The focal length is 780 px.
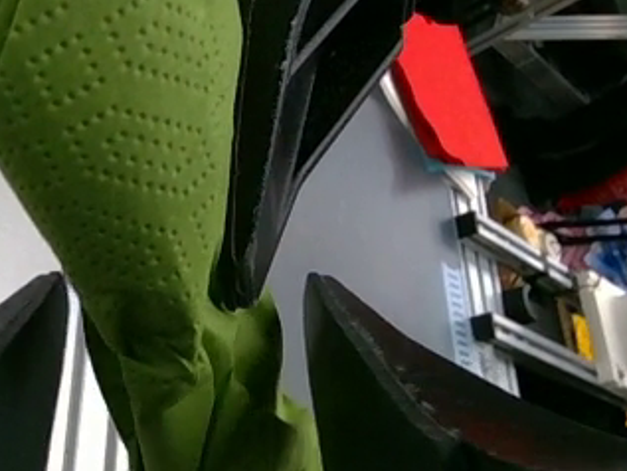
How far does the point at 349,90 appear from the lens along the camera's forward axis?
160mm

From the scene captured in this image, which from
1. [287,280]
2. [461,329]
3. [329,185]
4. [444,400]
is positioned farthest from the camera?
[461,329]

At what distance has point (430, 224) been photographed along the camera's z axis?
896mm

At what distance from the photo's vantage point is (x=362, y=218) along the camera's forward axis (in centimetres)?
78.8

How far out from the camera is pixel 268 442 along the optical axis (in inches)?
5.15

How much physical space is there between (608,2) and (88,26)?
12.690 feet

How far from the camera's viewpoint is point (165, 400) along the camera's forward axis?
10.7 centimetres

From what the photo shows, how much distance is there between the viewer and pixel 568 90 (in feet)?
12.839

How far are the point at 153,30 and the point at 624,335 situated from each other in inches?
42.85

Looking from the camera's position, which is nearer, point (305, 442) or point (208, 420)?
point (208, 420)

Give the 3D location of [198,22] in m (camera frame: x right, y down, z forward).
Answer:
(-0.013, -0.024, 0.085)

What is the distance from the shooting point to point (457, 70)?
40.88 inches

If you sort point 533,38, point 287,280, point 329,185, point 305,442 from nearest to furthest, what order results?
point 305,442 → point 287,280 → point 329,185 → point 533,38

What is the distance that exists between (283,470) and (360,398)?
0.145 ft

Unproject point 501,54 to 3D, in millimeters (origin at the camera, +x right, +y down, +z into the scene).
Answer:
(863, -849, 3766)

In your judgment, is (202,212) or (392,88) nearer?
(202,212)

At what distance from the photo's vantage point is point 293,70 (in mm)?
129

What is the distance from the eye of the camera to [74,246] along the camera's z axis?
0.300 ft

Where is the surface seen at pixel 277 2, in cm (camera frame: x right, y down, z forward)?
(-0.6, -3.6, 11.8)

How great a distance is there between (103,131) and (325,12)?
0.069m

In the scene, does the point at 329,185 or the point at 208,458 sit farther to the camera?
the point at 329,185

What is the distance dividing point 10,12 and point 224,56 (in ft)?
0.087

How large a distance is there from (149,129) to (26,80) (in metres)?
0.015
